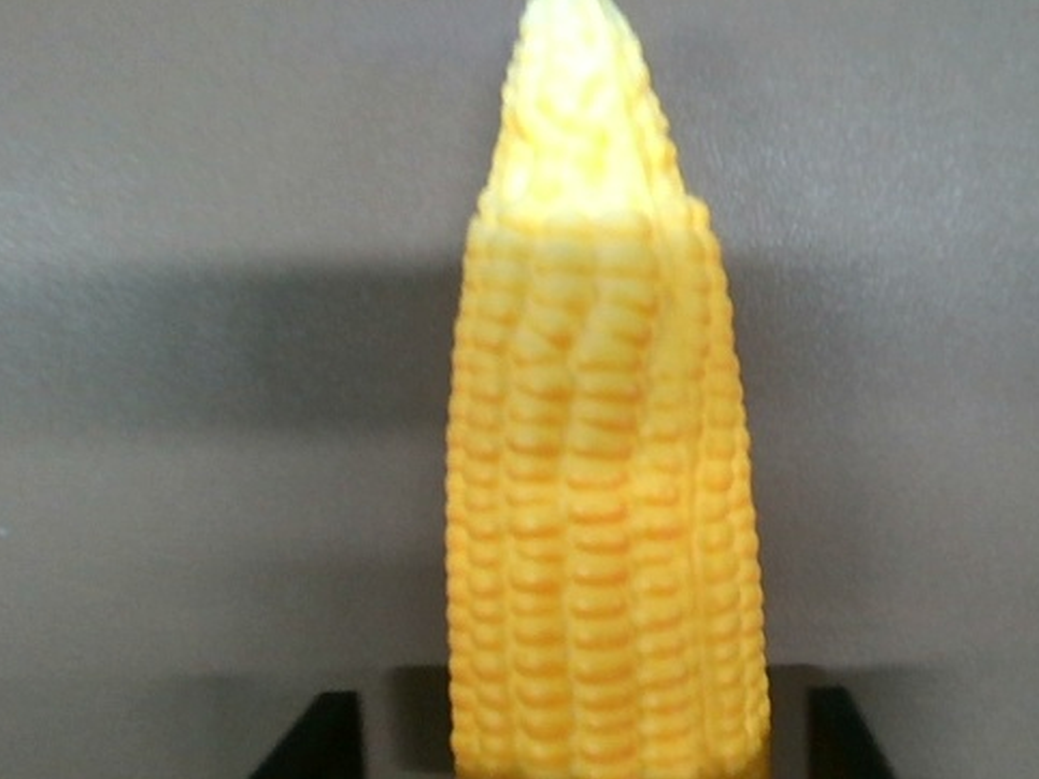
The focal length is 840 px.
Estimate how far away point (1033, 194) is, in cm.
13.5
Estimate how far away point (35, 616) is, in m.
0.147
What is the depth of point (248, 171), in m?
0.135
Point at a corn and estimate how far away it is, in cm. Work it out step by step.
Location: (609, 704)
Edge pixels: (449, 452), (748, 442)
Apparent size = sqrt((748 - 449)**2 + (452 - 442)**2) = 299 px
Actual size ~ 4.4 cm
Depth = focal length * actual size / apparent size = 840 * 4.4 / 299 = 12.4 cm
